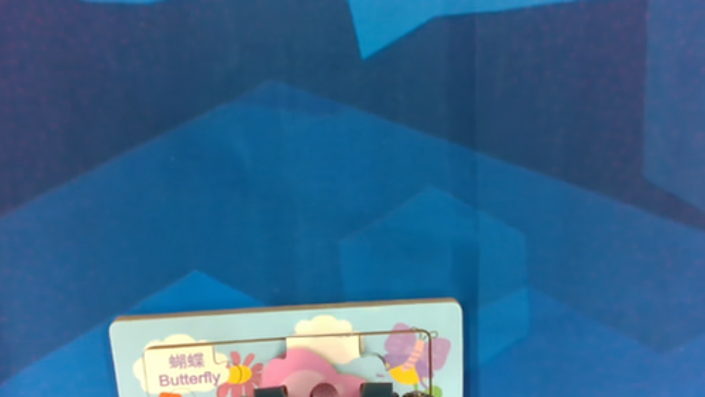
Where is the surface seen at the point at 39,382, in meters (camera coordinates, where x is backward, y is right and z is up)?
(-0.269, -0.135, -0.079)

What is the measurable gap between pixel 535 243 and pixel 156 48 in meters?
0.170

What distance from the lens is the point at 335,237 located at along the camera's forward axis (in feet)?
0.864

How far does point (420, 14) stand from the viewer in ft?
0.808

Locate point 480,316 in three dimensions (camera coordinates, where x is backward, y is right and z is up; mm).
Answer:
(-275, 55, -51)

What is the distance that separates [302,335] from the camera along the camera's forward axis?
270 millimetres

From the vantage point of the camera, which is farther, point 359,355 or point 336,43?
point 359,355

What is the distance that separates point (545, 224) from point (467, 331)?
5.6 centimetres

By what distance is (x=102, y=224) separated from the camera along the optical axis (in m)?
0.256

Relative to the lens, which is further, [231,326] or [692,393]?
[692,393]

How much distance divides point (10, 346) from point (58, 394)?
0.029m

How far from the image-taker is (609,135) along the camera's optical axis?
0.857 ft

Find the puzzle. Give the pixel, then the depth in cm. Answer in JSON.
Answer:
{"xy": [190, 360], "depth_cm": 27.0}

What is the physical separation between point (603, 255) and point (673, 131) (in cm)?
5.6

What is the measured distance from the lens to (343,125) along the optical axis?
25.4 cm

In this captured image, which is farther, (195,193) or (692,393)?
(692,393)

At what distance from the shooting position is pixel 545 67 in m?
0.254

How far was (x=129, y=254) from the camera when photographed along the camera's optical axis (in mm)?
259
